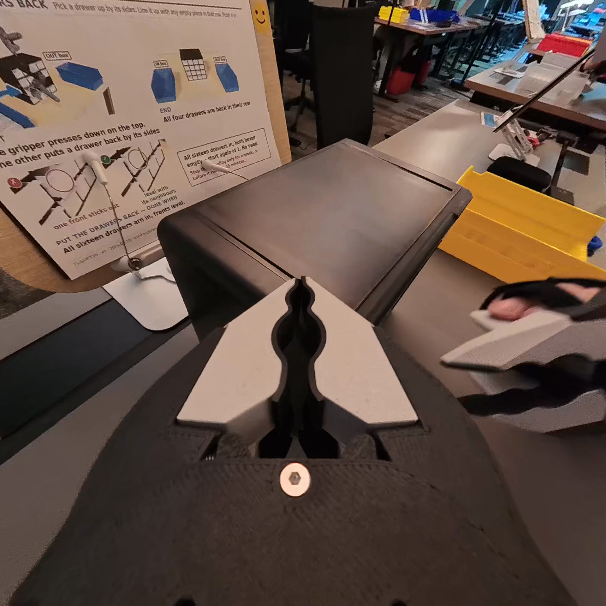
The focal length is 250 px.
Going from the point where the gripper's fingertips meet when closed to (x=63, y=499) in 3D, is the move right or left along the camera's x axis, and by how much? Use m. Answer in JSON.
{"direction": "left", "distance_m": 0.227}

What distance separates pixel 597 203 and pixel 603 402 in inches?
45.92

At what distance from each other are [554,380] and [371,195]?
19.0 cm

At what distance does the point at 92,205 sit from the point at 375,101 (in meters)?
4.434

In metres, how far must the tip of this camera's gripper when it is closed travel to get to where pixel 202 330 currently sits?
0.161

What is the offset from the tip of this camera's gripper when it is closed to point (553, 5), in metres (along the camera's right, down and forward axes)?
(4.323, -5.131, 4.240)

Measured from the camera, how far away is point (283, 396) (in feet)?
0.245

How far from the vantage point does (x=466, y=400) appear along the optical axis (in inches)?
6.01

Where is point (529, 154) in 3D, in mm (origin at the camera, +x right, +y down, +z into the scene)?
(935, -611, 1049)

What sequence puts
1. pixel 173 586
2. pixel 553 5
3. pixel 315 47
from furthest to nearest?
1. pixel 553 5
2. pixel 315 47
3. pixel 173 586

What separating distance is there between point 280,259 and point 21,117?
0.208 meters

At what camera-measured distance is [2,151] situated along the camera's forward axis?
0.175 metres

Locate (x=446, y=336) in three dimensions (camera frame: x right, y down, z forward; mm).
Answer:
(234, 55, 415)

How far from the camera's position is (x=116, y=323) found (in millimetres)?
355

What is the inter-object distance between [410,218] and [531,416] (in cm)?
15.9

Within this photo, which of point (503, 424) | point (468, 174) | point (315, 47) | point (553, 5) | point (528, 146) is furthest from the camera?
point (553, 5)

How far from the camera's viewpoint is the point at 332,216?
0.204 metres

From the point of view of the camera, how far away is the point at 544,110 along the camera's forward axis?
1.309 m

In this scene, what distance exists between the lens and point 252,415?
0.221 ft

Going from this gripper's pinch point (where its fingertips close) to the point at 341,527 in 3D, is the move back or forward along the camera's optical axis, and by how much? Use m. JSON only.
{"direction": "back", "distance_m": 0.109}

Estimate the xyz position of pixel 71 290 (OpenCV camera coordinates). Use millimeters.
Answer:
(-208, -11, 228)

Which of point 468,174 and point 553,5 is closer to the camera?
point 468,174

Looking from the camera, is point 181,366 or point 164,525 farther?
point 181,366

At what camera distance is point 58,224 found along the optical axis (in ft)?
0.679

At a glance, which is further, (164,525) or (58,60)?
(58,60)

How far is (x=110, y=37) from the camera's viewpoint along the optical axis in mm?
197

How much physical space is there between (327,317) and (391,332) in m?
0.336
